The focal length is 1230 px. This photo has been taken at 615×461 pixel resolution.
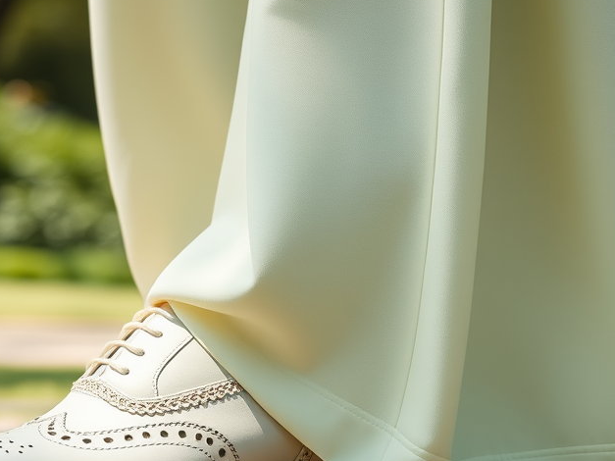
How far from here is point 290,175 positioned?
1.41m

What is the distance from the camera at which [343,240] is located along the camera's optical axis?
4.66 feet

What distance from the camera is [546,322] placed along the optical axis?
1.53 meters

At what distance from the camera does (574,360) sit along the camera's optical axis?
1515 mm

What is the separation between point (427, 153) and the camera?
56.3 inches

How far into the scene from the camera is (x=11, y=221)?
363 inches

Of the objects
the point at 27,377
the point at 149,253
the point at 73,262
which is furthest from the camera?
the point at 73,262

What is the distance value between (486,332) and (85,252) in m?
8.35

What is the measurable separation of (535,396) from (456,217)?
0.28 m

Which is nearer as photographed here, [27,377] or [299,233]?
[299,233]

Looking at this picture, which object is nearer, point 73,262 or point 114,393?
point 114,393

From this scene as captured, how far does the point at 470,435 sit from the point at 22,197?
8231 mm

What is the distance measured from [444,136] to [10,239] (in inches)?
326

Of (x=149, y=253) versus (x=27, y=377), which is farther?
(x=27, y=377)

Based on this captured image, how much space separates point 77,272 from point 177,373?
725 cm

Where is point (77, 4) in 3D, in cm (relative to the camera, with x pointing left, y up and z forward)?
(374, 369, 1986)

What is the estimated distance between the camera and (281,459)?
57.7 inches

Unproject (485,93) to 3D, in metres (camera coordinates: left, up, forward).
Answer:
(-0.20, 0.16, 1.41)

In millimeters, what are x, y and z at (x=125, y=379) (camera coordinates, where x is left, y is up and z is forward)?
(218, -177, 1458)

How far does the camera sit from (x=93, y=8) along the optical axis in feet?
5.70

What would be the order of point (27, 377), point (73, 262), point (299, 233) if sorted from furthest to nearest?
point (73, 262) → point (27, 377) → point (299, 233)

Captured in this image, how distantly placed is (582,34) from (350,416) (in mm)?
538

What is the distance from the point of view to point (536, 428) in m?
1.51
